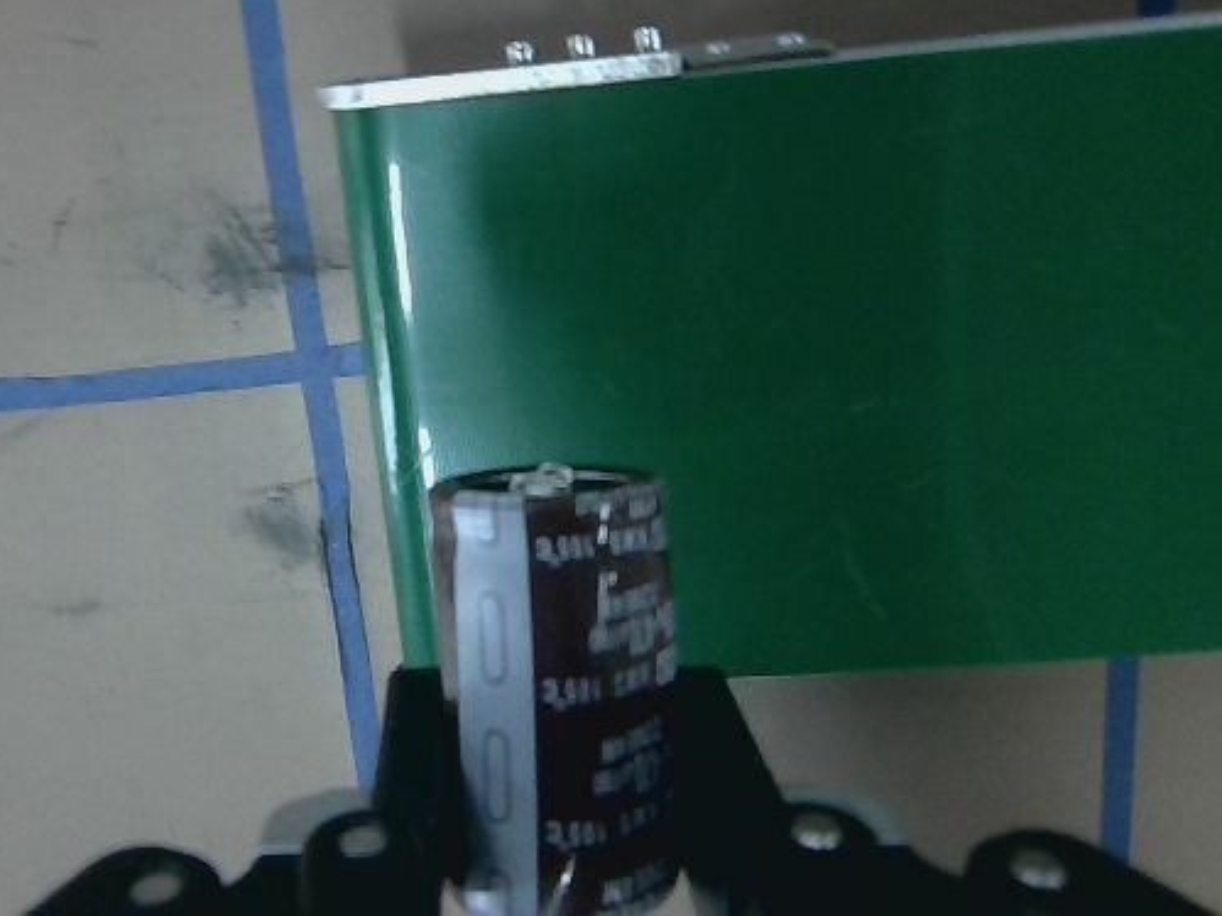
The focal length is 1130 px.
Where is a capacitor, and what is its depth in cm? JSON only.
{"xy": [552, 549], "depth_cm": 13.0}
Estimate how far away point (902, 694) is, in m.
0.36
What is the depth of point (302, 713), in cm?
38.0
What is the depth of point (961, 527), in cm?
27.3
